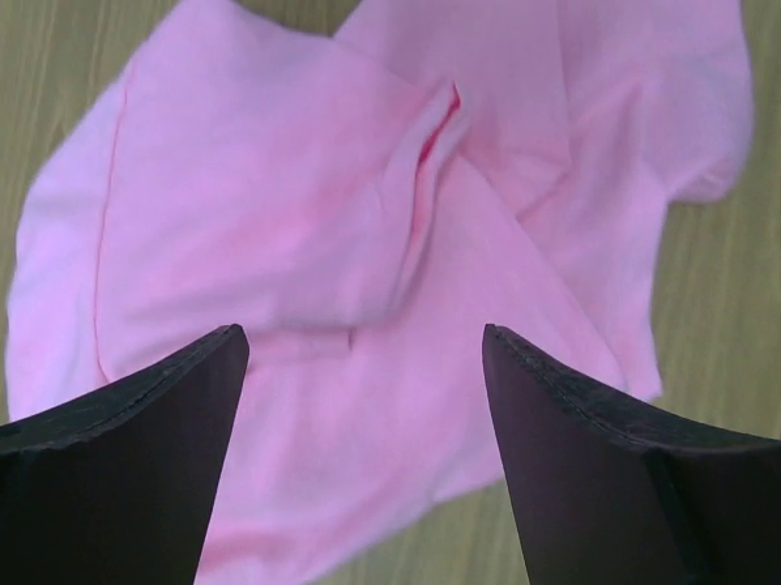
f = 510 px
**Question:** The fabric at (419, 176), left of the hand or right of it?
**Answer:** Right, that's it.

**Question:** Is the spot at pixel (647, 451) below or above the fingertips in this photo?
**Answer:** In the photo, the spot at pixel (647, 451) is below the fingertips.

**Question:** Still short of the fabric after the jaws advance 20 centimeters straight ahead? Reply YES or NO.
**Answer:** NO.

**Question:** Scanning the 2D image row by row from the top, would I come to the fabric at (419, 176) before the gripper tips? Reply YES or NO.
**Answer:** YES.

